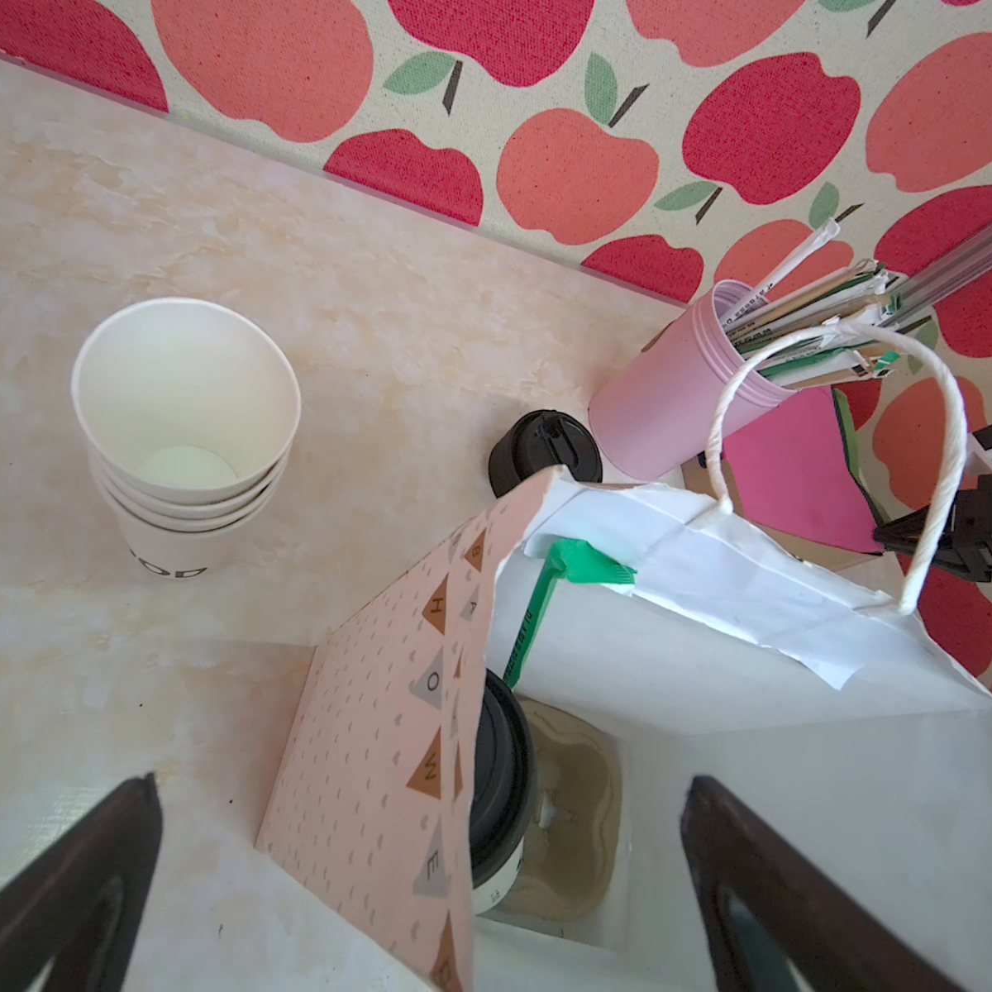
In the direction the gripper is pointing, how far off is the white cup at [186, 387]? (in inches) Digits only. 8.2
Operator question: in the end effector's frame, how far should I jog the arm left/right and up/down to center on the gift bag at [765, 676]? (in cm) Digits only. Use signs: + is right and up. 15.1, -9.1
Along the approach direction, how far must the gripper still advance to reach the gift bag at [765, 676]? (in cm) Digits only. 11.9
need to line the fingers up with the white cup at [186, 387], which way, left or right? left
